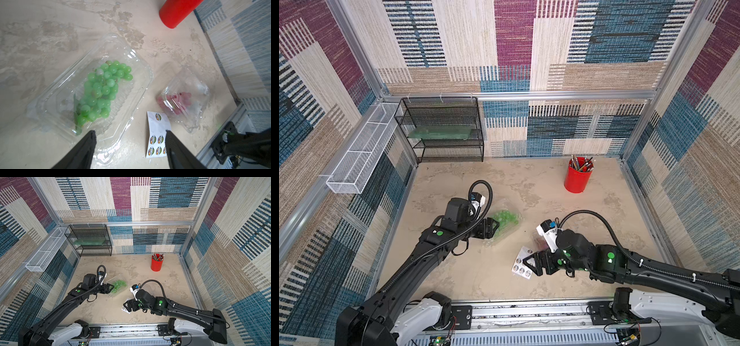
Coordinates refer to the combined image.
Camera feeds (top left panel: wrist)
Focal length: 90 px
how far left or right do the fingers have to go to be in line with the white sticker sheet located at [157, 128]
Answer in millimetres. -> right 78 mm
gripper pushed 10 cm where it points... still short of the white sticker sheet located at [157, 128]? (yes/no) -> yes
